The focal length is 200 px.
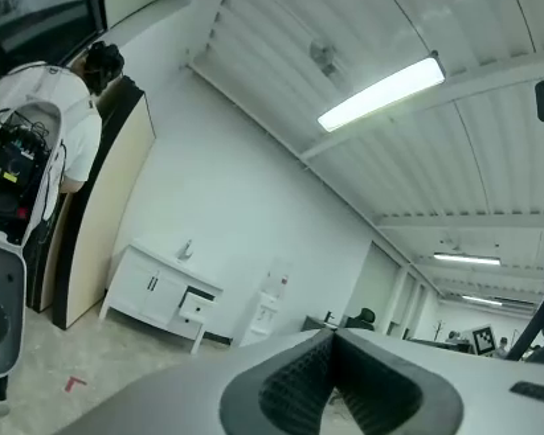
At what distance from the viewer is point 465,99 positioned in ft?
3.399

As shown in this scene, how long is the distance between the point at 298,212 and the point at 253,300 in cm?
142.9

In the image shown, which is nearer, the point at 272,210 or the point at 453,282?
the point at 272,210

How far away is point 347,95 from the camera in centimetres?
180.3

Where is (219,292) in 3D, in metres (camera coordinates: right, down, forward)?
(-0.568, 0.761, 2.054)

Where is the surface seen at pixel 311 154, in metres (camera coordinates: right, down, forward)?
(0.511, -0.873, 2.667)

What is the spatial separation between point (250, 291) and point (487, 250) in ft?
13.471

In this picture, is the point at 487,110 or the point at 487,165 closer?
the point at 487,110

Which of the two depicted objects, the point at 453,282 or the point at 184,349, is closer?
the point at 184,349

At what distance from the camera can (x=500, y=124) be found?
0.924 metres

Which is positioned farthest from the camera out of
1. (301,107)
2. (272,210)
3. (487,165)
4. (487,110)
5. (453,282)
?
(453,282)

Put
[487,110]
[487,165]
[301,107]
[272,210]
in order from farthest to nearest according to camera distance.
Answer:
[272,210], [301,107], [487,165], [487,110]

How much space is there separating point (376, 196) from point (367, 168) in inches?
26.57

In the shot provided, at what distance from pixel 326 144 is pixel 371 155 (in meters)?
0.612

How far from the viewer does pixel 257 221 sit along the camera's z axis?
277.4cm

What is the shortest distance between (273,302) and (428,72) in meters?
2.587

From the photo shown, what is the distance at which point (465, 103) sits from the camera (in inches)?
41.67

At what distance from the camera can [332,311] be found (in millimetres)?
3206

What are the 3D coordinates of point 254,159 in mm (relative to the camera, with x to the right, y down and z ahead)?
(-250, -794, 2803)

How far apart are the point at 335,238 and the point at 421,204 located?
153.6cm

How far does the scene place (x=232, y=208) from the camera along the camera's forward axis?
2650 mm

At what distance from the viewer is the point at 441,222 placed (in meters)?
2.323

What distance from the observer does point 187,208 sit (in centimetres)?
243.9
